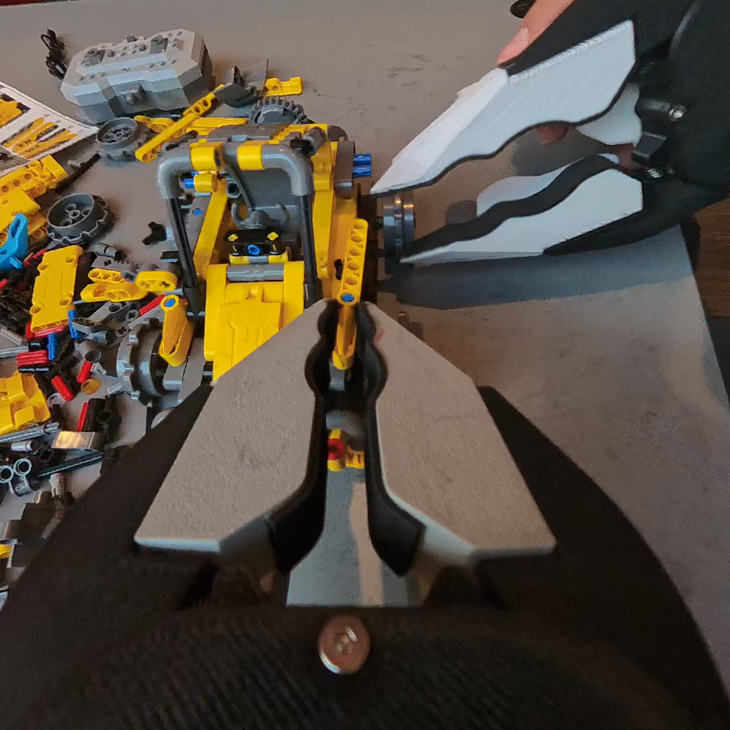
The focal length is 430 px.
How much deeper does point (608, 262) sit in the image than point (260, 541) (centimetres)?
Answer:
15.2 centimeters farther.
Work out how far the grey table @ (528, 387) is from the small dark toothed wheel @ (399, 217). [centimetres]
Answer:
Around 9.5 centimeters, point to point.
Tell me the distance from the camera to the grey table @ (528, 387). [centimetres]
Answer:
Somewhere near 19.3 centimeters.
